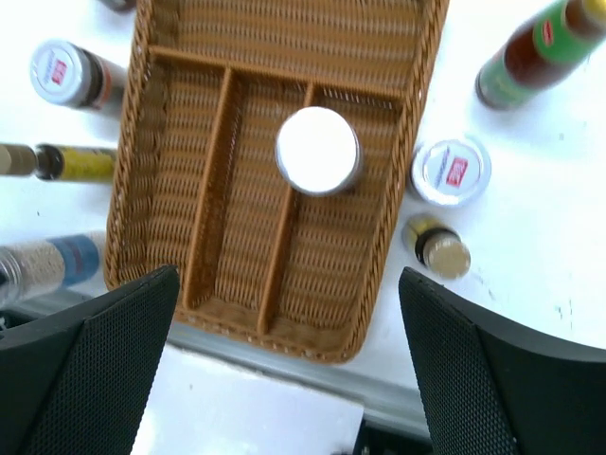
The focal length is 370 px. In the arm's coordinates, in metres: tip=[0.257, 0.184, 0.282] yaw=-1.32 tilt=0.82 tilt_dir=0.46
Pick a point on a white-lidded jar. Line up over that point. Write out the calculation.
White-lidded jar: pixel (318, 154)
Where the gripper would land: (348, 226)
Gap right in the picture ≈ -0.008 m
Gap up in the picture ≈ 0.061 m
Picture right, in the arm's axes = (cos(yaw), sin(yaw)) = (cos(-1.32), sin(-1.32)) = (0.248, -0.969)
Picture up, in the arm's axes = (-sin(yaw), cos(yaw)) = (0.969, 0.248)
Move = gap right × picture right + gap up × picture up = -0.008 × (0.248, -0.969) + 0.061 × (0.969, 0.248) = (0.057, 0.023) m
Goal = tip + move = (0.257, 0.184) + (0.057, 0.023) = (0.314, 0.207) m
Distance to move = √(0.057² + 0.023²) = 0.061 m
Lined up already (within 0.02 m)? 0.061 ≥ 0.02, so no
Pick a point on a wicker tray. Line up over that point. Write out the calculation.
Wicker tray: pixel (280, 265)
Where the gripper would land: (348, 226)
Gap right in the picture ≈ -0.069 m
Gap up in the picture ≈ -0.041 m
Picture right, in the arm's axes = (cos(yaw), sin(yaw)) = (cos(-1.32), sin(-1.32)) = (0.248, -0.969)
Picture up, in the arm's axes = (-sin(yaw), cos(yaw)) = (0.969, 0.248)
Move = gap right × picture right + gap up × picture up = -0.069 × (0.248, -0.969) + (-0.041) × (0.969, 0.248) = (-0.057, 0.057) m
Goal = tip + move = (0.257, 0.184) + (-0.057, 0.057) = (0.200, 0.241) m
Distance to move = √((-0.057)² + 0.057²) = 0.081 m
Lined up already (within 0.02 m)? 0.081 ≥ 0.02, so no
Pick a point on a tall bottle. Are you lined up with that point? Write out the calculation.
Tall bottle: pixel (543, 51)
Where the gripper would land: (348, 226)
Gap right in the picture ≈ 0.139 m
Gap up in the picture ≈ 0.130 m
Picture right, in the arm's axes = (cos(yaw), sin(yaw)) = (cos(-1.32), sin(-1.32)) = (0.248, -0.969)
Picture up, in the arm's axes = (-sin(yaw), cos(yaw)) = (0.969, 0.248)
Move = gap right × picture right + gap up × picture up = 0.139 × (0.248, -0.969) + 0.130 × (0.969, 0.248) = (0.160, -0.102) m
Goal = tip + move = (0.257, 0.184) + (0.160, -0.102) = (0.417, 0.082) m
Distance to move = √(0.160² + (-0.102)²) = 0.190 m
Lined up (within 0.02 m)? 0.190 ≥ 0.02, so no
